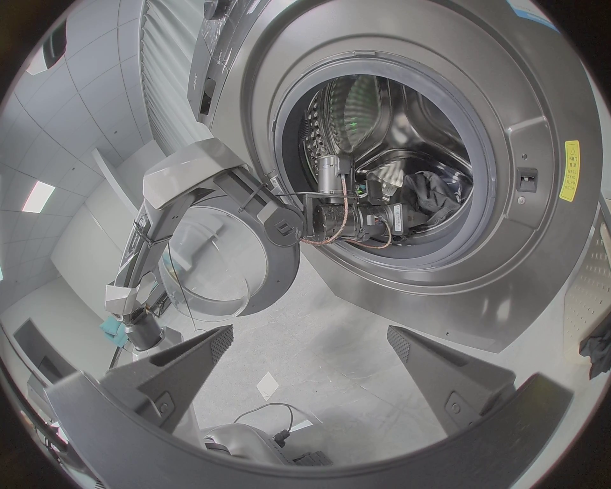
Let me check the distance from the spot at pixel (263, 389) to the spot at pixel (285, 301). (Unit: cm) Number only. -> 42.8
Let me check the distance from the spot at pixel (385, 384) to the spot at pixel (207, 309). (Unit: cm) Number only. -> 54.4
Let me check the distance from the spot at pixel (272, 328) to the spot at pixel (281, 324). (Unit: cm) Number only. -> 5.0
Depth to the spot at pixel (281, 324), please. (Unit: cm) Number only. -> 72.8
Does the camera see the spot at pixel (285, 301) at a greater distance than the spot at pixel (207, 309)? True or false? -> True
